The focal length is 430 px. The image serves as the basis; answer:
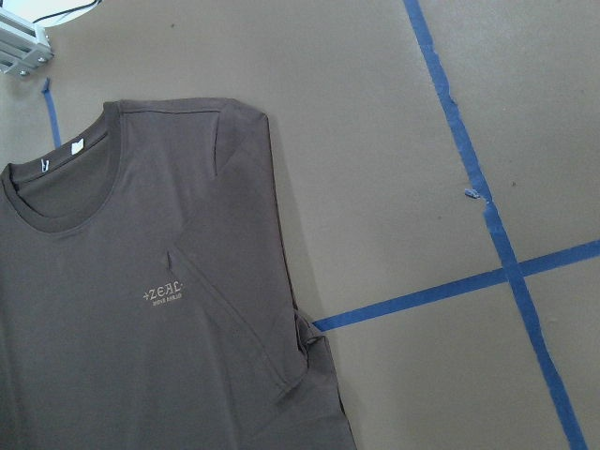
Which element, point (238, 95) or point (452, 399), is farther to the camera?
point (238, 95)

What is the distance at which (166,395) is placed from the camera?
409 mm

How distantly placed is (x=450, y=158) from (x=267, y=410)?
251 mm

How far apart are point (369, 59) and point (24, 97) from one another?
42.5cm

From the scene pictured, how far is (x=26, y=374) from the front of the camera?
48.8cm

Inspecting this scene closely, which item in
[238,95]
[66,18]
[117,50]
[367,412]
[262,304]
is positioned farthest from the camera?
[66,18]

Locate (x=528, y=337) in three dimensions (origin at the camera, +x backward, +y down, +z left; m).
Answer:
(-0.293, 0.077, -0.154)

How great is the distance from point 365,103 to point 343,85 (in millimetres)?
25

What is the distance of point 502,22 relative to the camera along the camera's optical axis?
12.33 inches

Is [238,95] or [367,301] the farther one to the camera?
[238,95]

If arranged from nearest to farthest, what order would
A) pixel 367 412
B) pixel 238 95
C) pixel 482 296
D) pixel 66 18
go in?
1. pixel 482 296
2. pixel 367 412
3. pixel 238 95
4. pixel 66 18

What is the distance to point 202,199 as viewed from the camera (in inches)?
15.95

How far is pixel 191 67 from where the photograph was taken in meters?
0.425

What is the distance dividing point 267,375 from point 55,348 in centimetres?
26.5

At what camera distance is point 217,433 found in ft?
1.258

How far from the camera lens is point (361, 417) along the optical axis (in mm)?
335

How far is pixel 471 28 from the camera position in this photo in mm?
322

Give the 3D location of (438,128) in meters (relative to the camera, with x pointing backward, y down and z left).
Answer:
(-0.326, -0.071, -0.103)

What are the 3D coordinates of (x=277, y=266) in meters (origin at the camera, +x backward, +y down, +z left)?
(-0.366, 0.036, 0.020)

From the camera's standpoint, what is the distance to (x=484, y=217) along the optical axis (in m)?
0.309

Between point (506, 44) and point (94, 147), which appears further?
point (94, 147)

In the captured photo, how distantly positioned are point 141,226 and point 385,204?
9.74 inches

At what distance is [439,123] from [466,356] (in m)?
0.172
